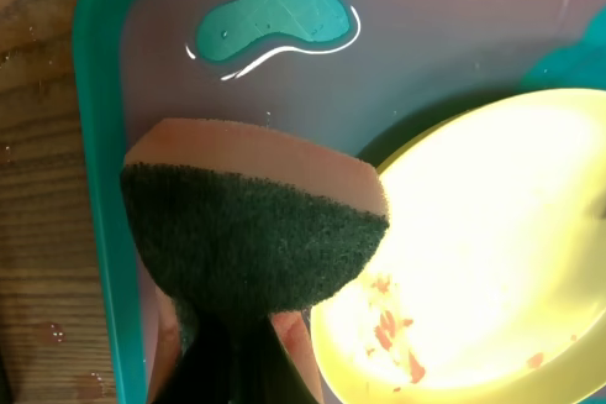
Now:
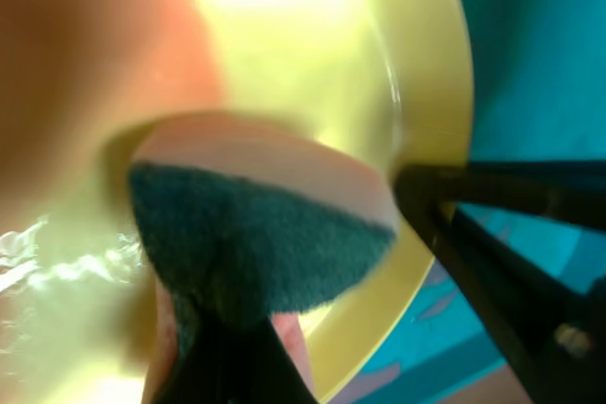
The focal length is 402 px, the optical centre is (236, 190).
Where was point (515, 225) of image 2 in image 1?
out of view
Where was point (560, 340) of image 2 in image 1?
out of view
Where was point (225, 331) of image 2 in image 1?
on the gripper
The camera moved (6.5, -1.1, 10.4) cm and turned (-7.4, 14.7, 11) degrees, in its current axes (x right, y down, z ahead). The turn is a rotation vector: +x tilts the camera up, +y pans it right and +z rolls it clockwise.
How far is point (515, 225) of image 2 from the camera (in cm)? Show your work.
Same point in image 1: out of view, so can't triangulate
Estimated depth ≈ 20.0 cm
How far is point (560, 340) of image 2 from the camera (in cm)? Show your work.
Same point in image 1: out of view, so can't triangulate
Estimated depth ≈ 10.4 cm
